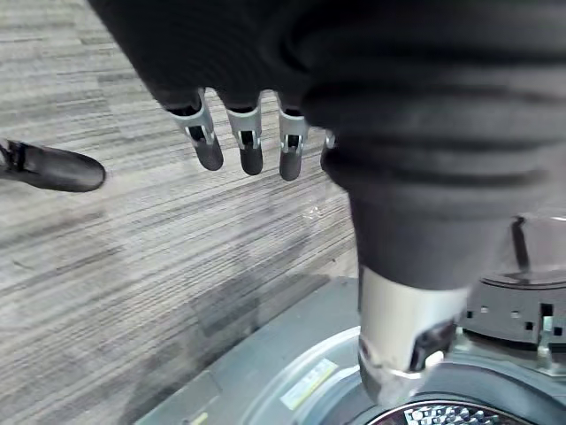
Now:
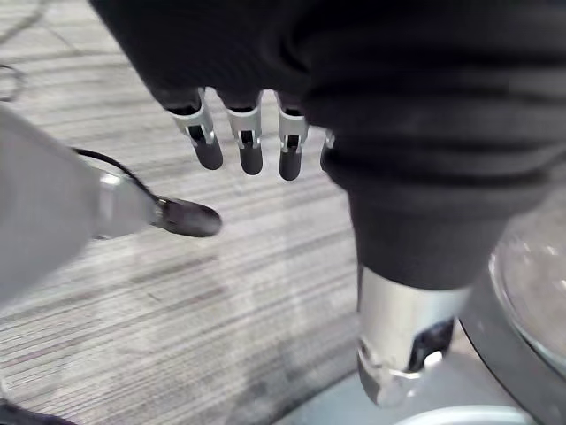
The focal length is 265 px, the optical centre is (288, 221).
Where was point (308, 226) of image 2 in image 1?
[215, 175]
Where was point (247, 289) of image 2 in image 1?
[147, 246]
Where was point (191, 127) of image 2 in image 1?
on the gripper
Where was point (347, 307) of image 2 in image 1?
[265, 256]
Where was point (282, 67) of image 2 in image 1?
on the gripper
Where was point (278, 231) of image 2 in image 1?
[179, 181]
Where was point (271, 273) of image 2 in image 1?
[176, 227]
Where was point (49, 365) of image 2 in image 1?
out of view
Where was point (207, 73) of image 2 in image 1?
on the gripper
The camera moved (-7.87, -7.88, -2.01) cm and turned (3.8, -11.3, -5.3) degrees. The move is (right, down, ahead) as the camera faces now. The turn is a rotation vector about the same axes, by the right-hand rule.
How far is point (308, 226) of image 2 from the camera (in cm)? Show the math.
In image 1: (215, 175)
Lens distortion: small
Without the rotation = (215, 175) rotated by (-3.8, 11.3, 5.3) degrees = (273, 190)
Parallax in y = 190 - 226 = -36 px
Pixels from centre = 190 - 221 = -31 px
Depth = (focal length * move down - pixels from centre * move ahead) / parallax = (265 * (-7.88) - (-31) * (-2.01)) / (-36) = (-2088.2 - 62.31) / (-36) = -2150.51 / (-36) = 59.7 cm
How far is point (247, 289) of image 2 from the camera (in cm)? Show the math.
In image 1: (147, 246)
Lens distortion: small
Without the rotation = (147, 246) rotated by (-3.8, 11.3, 5.3) degrees = (205, 251)
Parallax in x = 205 - 247 = -42 px
Pixels from centre = 205 - 288 = -83 px
Depth = (focal length * move right - pixels from centre * move ahead) / parallax = (265 * (-7.87) - (-83) * (-2.01)) / (-42) = (-2085.55 - 166.83) / (-42) = -2252.38 / (-42) = 53.6 cm
